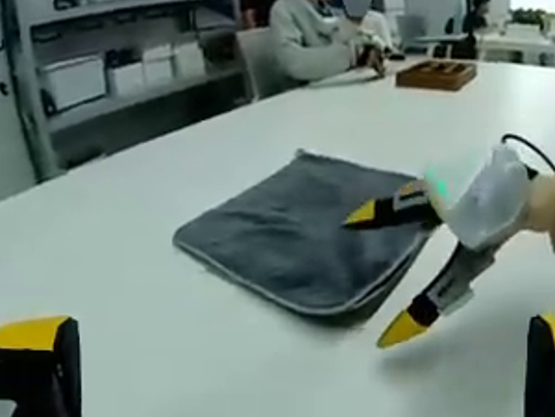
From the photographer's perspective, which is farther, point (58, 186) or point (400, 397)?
point (58, 186)

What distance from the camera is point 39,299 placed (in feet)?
1.55

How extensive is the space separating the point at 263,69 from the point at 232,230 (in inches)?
55.74

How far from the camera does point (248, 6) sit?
209.0 cm

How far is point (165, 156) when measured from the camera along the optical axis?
37.49 inches

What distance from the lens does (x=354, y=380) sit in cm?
33.7

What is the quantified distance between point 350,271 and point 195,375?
0.22 meters

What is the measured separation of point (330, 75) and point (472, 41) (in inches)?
45.35

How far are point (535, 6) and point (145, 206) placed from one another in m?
6.37

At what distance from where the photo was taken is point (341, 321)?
40.9cm

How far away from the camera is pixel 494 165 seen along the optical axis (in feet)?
0.81

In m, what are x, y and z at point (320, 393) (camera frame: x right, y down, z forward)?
(0.037, 0.171, 0.329)

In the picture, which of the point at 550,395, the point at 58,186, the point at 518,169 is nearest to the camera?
the point at 550,395

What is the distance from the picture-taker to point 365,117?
105.4 centimetres

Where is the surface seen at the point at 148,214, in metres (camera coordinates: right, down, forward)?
(-0.231, 0.014, 0.680)

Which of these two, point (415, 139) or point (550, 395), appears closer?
point (550, 395)

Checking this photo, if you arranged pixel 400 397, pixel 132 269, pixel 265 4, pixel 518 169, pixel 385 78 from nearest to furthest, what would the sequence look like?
pixel 518 169 → pixel 400 397 → pixel 132 269 → pixel 385 78 → pixel 265 4

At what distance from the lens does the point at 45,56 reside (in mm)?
2106

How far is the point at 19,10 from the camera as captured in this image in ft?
4.64

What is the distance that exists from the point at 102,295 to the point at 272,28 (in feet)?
4.66

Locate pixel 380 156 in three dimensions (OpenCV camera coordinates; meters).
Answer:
(0.216, -0.107, 0.799)

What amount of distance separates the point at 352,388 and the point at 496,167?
227 millimetres

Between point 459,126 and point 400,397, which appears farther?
point 459,126
